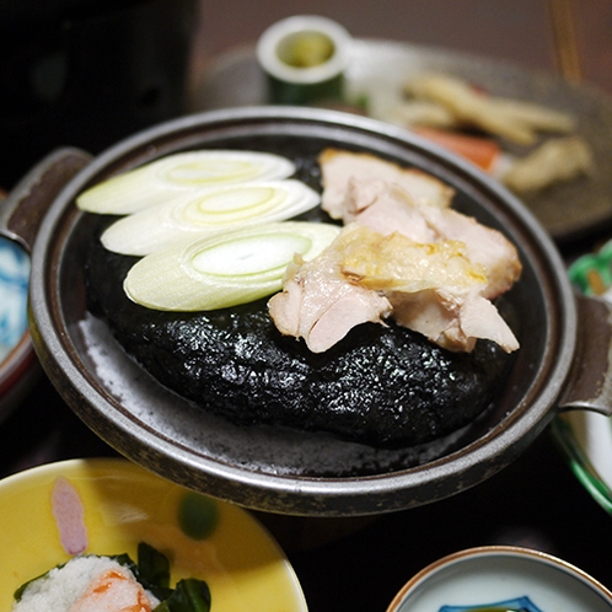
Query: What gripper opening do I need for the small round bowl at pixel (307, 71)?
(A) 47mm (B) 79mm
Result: (A) 47mm
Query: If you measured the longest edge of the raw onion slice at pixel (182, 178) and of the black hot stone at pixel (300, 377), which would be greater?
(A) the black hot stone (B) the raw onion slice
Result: (A) the black hot stone
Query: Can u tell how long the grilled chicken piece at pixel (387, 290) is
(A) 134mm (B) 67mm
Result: (B) 67mm
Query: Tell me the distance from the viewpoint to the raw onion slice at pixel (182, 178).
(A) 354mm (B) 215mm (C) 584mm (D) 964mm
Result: (A) 354mm
